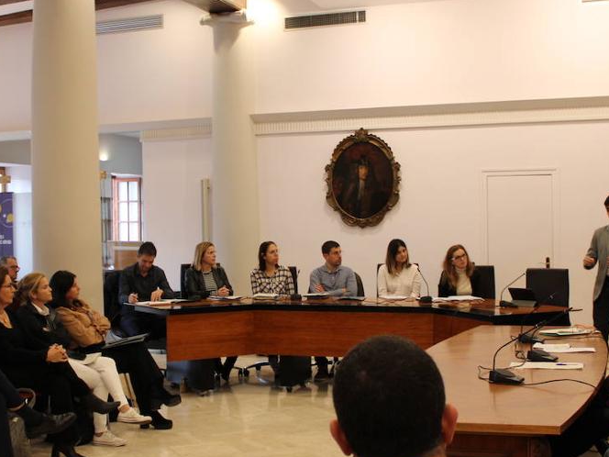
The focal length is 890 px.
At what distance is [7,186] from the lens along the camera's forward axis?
14.3m

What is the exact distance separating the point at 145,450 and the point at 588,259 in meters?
4.75

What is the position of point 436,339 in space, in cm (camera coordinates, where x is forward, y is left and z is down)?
(721, -106, 90)

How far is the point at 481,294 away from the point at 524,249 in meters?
2.14

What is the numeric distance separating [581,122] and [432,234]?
2.07 m

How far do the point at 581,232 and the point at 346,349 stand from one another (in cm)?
418

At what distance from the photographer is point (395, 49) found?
10701 mm

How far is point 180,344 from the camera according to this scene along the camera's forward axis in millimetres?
7211

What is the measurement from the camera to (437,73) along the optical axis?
10567 millimetres

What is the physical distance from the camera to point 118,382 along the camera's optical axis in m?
6.00

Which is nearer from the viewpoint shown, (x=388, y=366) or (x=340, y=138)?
(x=388, y=366)

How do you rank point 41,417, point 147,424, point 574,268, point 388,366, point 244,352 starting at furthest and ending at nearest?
point 574,268 > point 244,352 > point 147,424 > point 41,417 > point 388,366

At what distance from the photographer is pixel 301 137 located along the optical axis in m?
11.2

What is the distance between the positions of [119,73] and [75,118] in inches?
172

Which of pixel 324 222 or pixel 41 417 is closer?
pixel 41 417

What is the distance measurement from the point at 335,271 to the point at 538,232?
2972 millimetres

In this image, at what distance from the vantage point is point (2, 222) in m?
12.9

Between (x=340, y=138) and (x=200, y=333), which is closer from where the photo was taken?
(x=200, y=333)

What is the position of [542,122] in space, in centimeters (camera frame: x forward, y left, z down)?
(1037, -271, -120)

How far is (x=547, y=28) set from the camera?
33.5 feet

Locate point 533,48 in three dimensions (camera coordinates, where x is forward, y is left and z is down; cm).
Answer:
(1026, -257, -202)

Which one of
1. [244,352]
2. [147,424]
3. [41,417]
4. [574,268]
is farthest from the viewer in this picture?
[574,268]

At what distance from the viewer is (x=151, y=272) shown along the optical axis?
27.8ft
